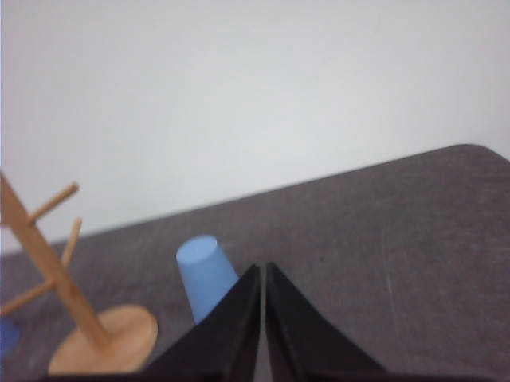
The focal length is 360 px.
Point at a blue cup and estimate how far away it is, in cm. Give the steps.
Position in the image: (208, 274)
Edges: (184, 283), (233, 269)
Size in pixels = √((233 - 184)² + (283 - 269)²) = 51 px
Actual size ≈ 6.6 cm
Depth = focal length · actual size / size in pixels = 360 · 6.6 / 51 = 46.6 cm
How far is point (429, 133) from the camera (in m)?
0.769
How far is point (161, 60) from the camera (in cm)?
71.2
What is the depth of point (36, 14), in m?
0.671
